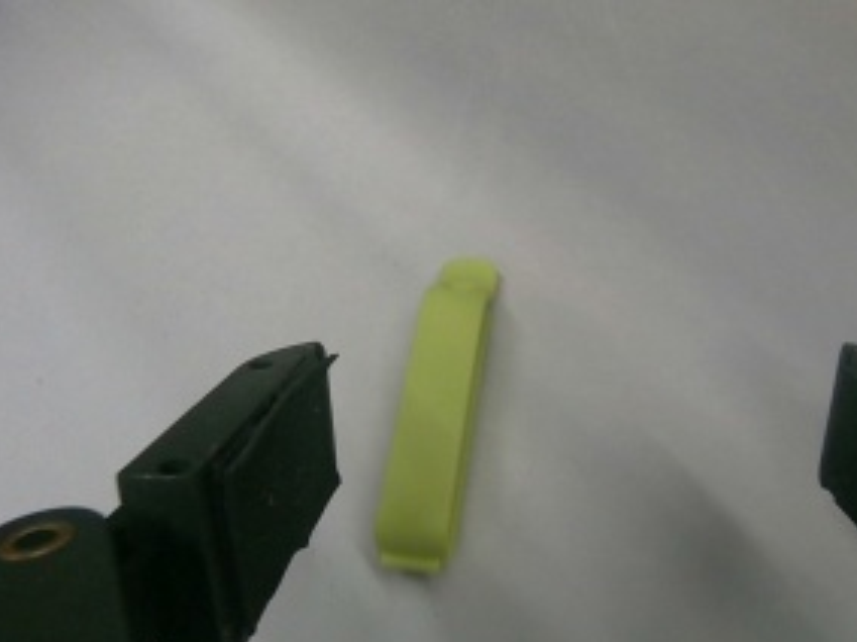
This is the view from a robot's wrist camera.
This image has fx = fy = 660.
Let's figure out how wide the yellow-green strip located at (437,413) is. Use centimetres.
~1.4 cm.
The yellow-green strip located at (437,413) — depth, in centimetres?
~12.2 cm.
